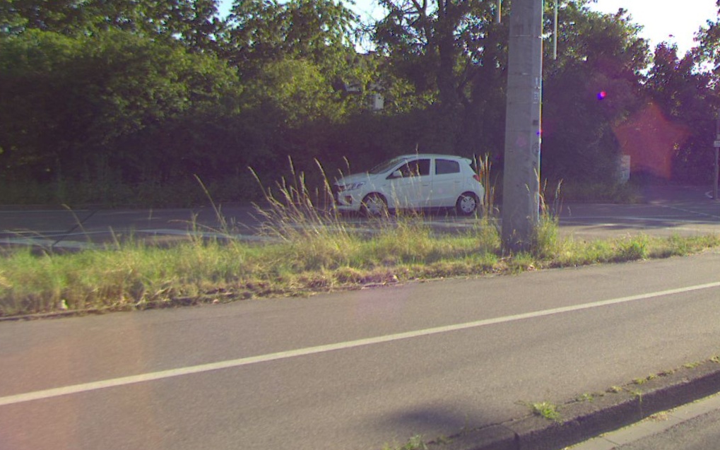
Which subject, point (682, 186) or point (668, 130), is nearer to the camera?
point (682, 186)

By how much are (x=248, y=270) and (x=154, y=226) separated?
760 centimetres

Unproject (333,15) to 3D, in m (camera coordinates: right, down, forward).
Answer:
(-1.06, -8.34, 28.99)

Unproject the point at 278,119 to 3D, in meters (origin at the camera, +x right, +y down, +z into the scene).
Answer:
(-2.46, -3.17, 22.16)

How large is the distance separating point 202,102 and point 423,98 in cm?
1043

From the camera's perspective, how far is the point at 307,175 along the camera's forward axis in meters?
20.6

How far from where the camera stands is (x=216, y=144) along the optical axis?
20241 millimetres

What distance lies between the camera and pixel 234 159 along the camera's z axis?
2059 centimetres

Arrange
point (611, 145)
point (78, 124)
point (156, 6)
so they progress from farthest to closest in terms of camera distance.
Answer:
point (611, 145) > point (156, 6) > point (78, 124)

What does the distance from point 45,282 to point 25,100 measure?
14.1 m

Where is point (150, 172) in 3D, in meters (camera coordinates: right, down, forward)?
(-5.88, -1.48, 21.08)

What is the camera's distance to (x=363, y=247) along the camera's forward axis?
877 cm

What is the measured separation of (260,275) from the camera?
6.91 metres

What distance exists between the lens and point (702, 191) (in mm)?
26417

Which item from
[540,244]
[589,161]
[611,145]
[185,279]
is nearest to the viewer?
[185,279]

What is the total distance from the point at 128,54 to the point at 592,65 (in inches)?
679

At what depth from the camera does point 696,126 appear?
31.1 meters

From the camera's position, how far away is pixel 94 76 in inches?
786

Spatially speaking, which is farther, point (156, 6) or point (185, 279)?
point (156, 6)

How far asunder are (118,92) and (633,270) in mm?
14821

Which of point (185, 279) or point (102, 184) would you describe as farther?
point (102, 184)

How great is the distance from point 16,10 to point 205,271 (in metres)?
24.5

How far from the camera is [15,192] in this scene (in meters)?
18.6
